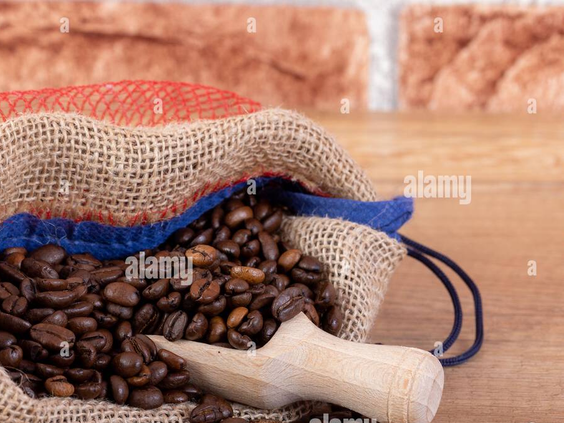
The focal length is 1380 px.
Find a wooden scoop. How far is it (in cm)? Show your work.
Position in the image: (320, 374)
Opposite edges: (157, 344), (442, 388)
Size in pixels = √((442 − 157)² + (388 − 344)²) = 288 px
Real size ≈ 8.7 cm
Depth = focal length × real size / size in pixels = 1380 × 8.7 / 288 = 41.7 cm
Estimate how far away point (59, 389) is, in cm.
40.1
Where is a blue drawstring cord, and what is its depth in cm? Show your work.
Position in the image: (458, 322)
Opposite edges: (404, 236), (474, 354)
Size in pixels = √((474 − 404)² + (354 − 236)²) = 137 px
Real size ≈ 4.9 cm
Depth = focal length × real size / size in pixels = 1380 × 4.9 / 137 = 49.4 cm
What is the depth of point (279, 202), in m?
0.492
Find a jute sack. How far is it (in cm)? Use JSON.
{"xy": [101, 187], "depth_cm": 45.0}
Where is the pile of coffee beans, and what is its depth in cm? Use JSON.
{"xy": [121, 309], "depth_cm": 42.6}
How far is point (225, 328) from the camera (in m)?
0.428
